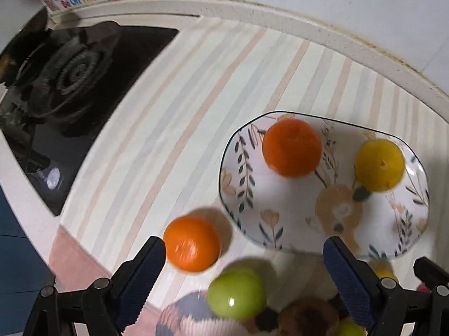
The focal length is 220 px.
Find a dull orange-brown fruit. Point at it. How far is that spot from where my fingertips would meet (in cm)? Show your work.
Where the fingertips would meet: at (242, 234), depth: about 13.1 cm
Dull orange-brown fruit: at (291, 147), depth: about 20.8 cm
Forward = object depth - fingertip depth = 20.8 - 13.1 = 7.7 cm
Right of the fingertips: about 4.8 cm
Down from the fingertips: about -6.5 cm
Straight-line distance = sqrt(forward^2 + right^2 + down^2) = sqrt(7.7^2 + 4.8^2 + (-6.5)^2) = 11.2 cm
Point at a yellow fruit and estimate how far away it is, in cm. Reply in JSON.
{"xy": [379, 161], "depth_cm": 19.6}
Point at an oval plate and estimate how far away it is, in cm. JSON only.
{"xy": [280, 212], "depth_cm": 24.2}
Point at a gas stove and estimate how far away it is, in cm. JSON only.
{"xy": [70, 85], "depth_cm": 30.0}
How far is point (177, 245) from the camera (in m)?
0.198
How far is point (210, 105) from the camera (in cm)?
29.0
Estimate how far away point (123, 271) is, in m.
0.076
